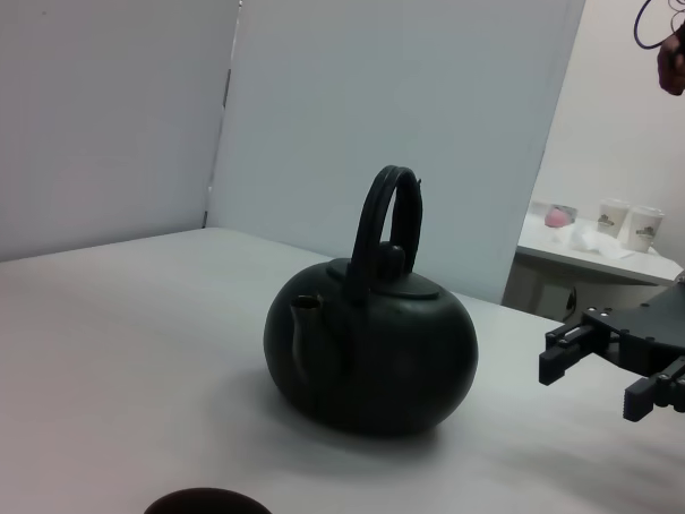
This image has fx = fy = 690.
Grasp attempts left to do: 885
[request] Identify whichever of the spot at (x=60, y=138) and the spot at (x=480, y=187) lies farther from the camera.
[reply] the spot at (x=480, y=187)
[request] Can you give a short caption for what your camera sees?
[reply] Dark teapot on a white table
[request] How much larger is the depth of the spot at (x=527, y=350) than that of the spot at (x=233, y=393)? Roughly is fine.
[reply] 22 cm
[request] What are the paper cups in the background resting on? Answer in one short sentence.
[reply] The paper cups are on a white surface in the background.
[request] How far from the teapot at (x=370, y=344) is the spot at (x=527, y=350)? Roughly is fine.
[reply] 32 cm
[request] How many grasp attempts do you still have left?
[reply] 885 grasp attempts
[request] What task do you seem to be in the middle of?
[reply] Possibly handling a teapot
